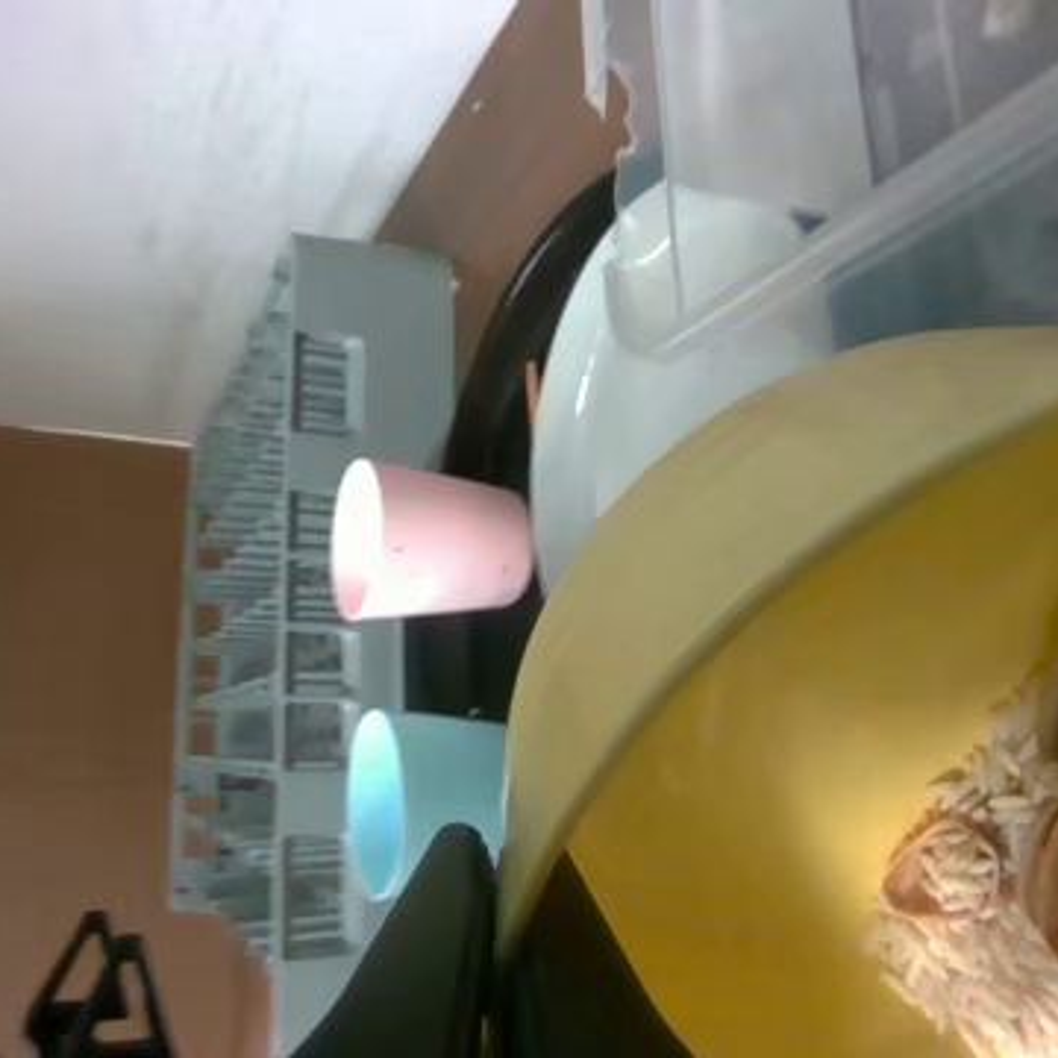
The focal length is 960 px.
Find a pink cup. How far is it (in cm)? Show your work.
Position in the image: (433, 542)
Edge pixels: (432, 474), (432, 612)
Span in the image = 612 - 474 = 138 px
Real span ≈ 6.4 cm
Depth = focal length · real span / span in the image = 960 · 6.4 / 138 = 44.5 cm
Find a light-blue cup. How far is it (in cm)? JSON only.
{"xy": [427, 759], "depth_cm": 37.9}
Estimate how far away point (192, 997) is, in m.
1.083
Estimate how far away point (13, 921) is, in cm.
104.2
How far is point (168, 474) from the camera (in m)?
1.242
